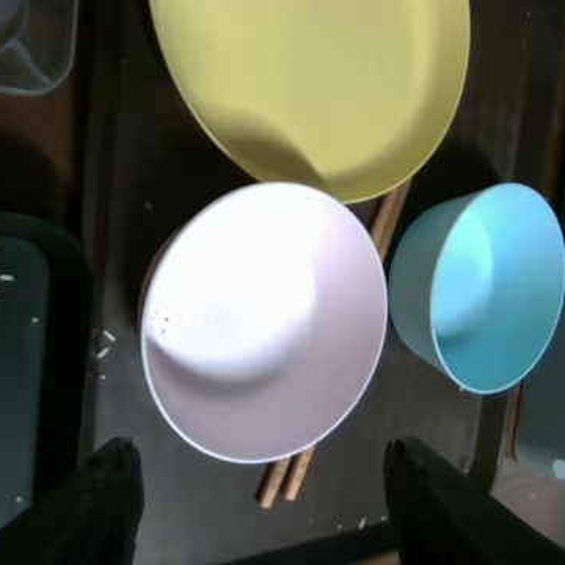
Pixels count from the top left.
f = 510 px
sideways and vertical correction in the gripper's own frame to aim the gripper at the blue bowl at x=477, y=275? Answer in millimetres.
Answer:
144 mm right / 71 mm down
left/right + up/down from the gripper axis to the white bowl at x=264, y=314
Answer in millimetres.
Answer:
3 mm right / 57 mm down
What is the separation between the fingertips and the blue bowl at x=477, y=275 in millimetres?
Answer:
about 283 mm
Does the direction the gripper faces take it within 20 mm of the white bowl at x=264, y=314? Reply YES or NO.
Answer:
NO
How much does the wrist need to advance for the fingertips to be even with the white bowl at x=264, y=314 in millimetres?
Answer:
about 156 mm
